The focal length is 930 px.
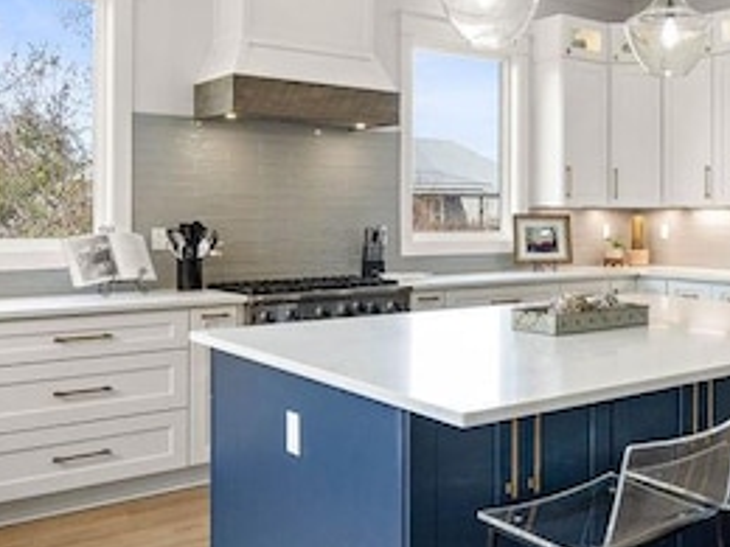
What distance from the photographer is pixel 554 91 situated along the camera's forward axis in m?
5.88

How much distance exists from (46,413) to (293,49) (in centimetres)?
203

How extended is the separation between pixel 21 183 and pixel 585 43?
340 cm

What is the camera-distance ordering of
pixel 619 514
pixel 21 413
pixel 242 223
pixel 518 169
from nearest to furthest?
pixel 619 514 → pixel 21 413 → pixel 242 223 → pixel 518 169

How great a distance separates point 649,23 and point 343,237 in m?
2.60

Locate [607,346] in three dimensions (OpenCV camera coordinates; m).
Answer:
(0.71, 0.21, 2.63)

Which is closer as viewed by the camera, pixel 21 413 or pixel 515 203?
pixel 21 413

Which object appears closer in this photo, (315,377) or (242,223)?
(315,377)

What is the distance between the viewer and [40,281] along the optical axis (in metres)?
4.65

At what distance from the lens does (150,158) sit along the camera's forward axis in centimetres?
485

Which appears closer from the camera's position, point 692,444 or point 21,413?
point 692,444

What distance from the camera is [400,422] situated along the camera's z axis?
2146 mm

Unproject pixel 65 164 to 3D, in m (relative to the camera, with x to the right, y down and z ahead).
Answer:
(-1.36, -0.52, 4.78)

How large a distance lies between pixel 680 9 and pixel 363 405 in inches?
71.0

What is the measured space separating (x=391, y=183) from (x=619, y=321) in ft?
8.86

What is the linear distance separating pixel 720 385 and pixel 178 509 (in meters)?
2.48

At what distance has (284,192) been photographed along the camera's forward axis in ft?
16.9

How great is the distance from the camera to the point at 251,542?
2.91 metres

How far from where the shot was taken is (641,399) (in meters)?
2.55

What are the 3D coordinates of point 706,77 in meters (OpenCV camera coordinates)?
(2.17, -1.26, 5.64)

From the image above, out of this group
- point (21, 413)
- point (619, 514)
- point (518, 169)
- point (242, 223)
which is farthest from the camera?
point (518, 169)

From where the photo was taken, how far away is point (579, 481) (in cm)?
240

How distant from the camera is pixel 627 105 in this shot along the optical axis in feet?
19.7
